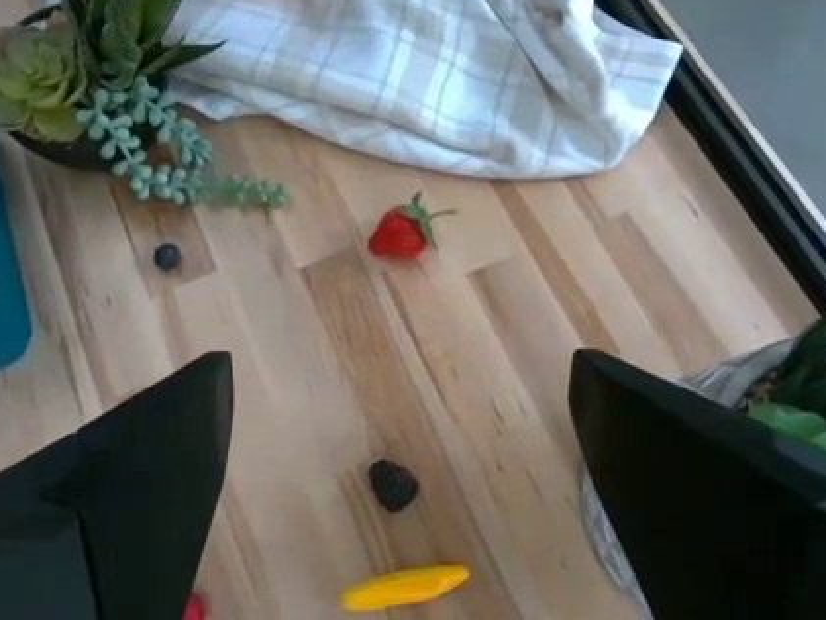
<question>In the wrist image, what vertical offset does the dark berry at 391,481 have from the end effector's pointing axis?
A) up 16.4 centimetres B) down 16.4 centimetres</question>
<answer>B</answer>
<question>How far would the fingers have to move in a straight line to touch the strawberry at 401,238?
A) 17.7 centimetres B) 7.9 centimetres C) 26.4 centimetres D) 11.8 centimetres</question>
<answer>C</answer>
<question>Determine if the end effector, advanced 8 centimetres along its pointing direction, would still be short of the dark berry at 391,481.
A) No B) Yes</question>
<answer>B</answer>
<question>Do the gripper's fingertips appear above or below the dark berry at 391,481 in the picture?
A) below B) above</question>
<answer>B</answer>
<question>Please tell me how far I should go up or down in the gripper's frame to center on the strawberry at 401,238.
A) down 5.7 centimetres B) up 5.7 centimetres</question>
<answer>A</answer>
